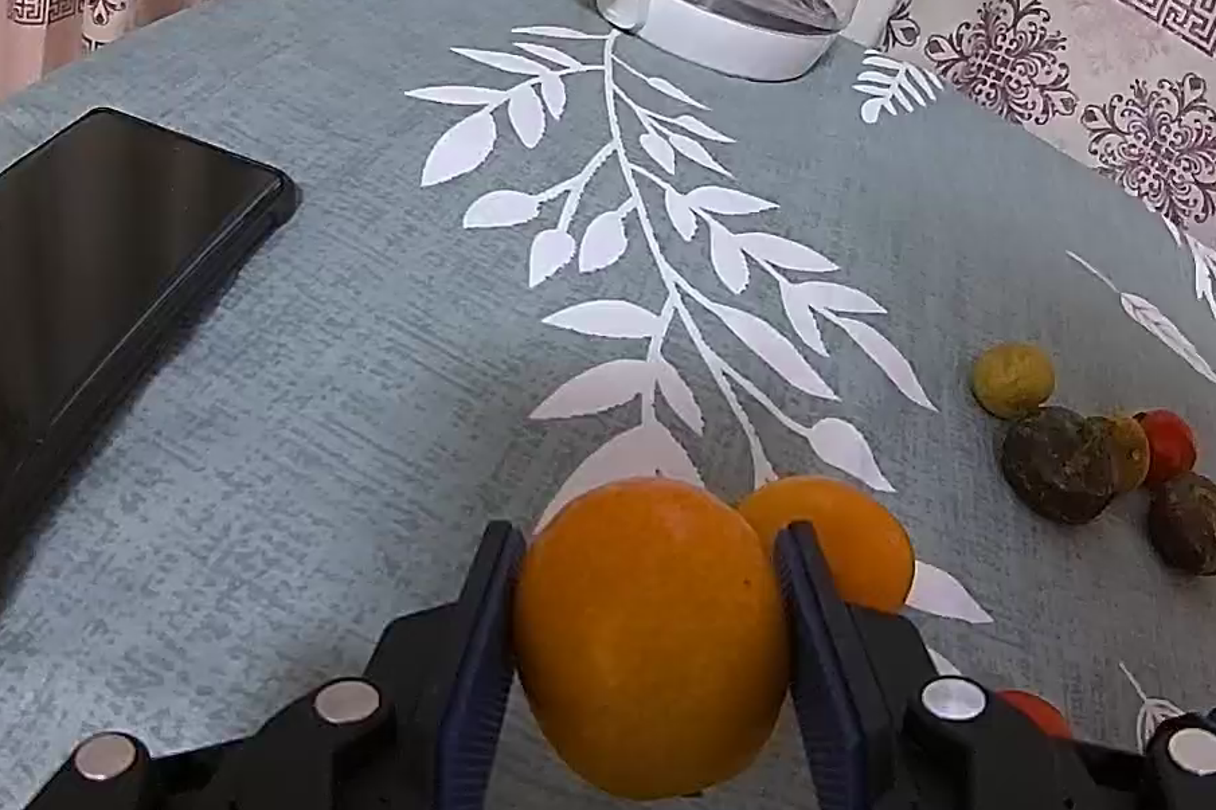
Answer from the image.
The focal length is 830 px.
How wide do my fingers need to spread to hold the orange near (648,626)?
About 34 mm
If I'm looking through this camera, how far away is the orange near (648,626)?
About 94 mm
